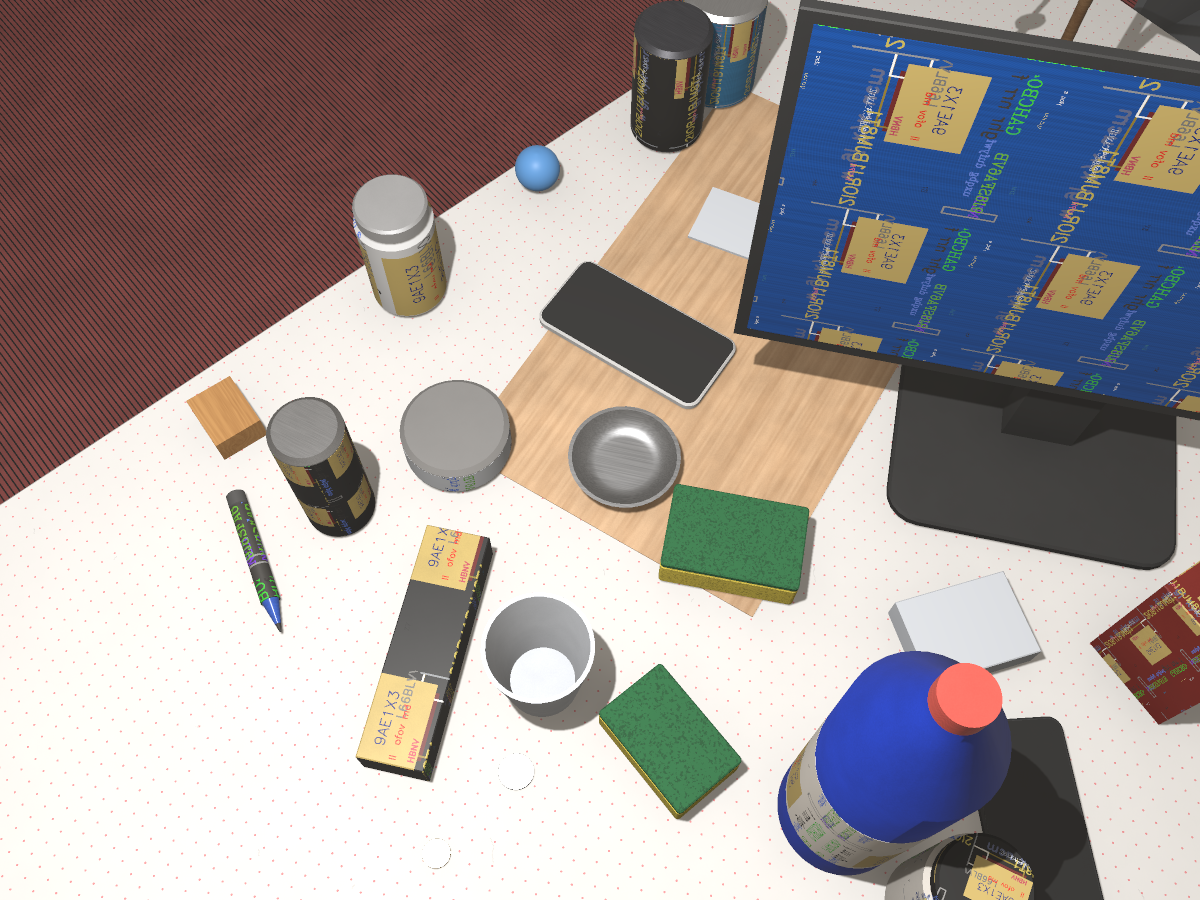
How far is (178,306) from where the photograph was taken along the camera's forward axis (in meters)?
1.835

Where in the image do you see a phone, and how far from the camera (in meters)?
(638, 334), 0.973 meters

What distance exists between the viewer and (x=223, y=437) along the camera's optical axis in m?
0.912

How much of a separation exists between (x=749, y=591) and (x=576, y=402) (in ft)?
0.695

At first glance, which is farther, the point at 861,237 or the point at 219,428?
the point at 219,428

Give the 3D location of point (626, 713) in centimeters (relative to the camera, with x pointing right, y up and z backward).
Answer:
(1.8, -18.3, -81.3)

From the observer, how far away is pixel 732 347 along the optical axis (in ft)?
3.177

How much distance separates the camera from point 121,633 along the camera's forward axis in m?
0.867

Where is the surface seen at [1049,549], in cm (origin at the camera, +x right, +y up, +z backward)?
(34.3, -7.6, -89.3)

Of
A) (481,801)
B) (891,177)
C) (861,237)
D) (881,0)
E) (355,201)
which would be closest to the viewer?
(891,177)

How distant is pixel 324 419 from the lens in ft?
2.612

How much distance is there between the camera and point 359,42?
2.082 metres

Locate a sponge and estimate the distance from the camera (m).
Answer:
[669,741], 0.805 m

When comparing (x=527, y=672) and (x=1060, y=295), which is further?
(x=527, y=672)

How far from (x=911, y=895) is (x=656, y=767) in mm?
181

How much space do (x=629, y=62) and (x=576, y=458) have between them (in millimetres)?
1340

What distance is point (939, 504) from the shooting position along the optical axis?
90.5 centimetres

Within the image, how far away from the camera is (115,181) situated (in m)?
1.942

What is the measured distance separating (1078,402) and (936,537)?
0.145 metres
